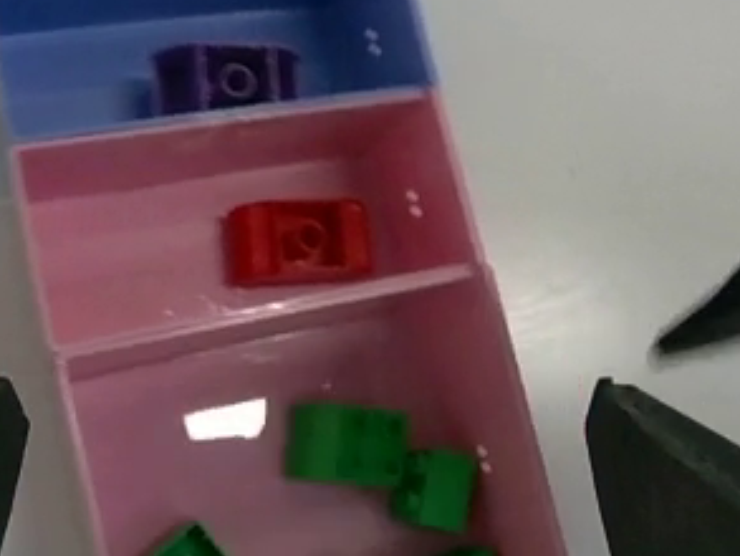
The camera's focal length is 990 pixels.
Which of the red lego @ column 294, row 238 or the green brick @ column 433, row 496 does not have the other one to its right, from the camera's view?
the green brick

If the arm picks up the red lego @ column 294, row 238 and sets it down on the green brick @ column 433, row 496, is its sideways motion in the image rightward?
yes

A graduated filter darkens the photo progressively toward its top edge. Which of the green brick @ column 433, row 496 or the red lego @ column 294, row 238 gets darkened more?
the red lego

